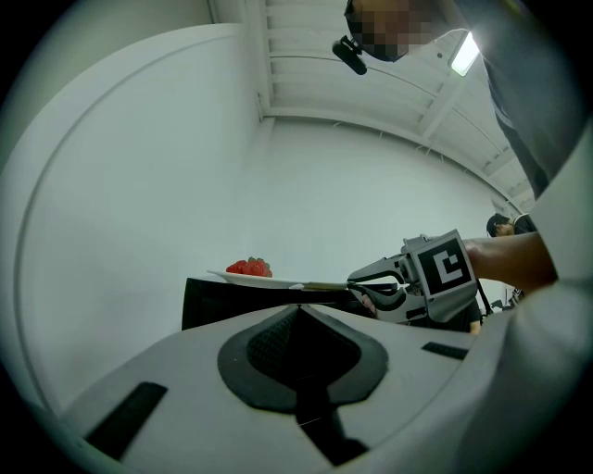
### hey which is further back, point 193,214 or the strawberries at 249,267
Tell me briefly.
Point 193,214 is further.

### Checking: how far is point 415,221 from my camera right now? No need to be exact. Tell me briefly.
Close to 1.06 m.

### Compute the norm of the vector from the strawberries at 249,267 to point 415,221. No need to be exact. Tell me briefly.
1.45 m or so.

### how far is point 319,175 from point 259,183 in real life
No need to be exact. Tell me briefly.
~0.50 m

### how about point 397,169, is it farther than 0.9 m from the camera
Yes.

